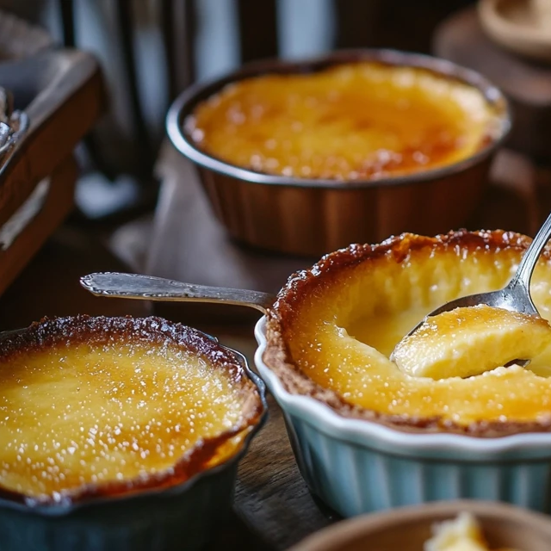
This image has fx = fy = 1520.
<question>Say how far the teal fluted ramekin located at (486, 467) is from the brown ceramic ramekin located at (339, 201).</question>
<answer>17.6 centimetres</answer>
<question>Okay, the brown ceramic ramekin located at (339, 201) versus the teal fluted ramekin located at (486, 467): which one's closer to the camera?</question>
<answer>the teal fluted ramekin</answer>
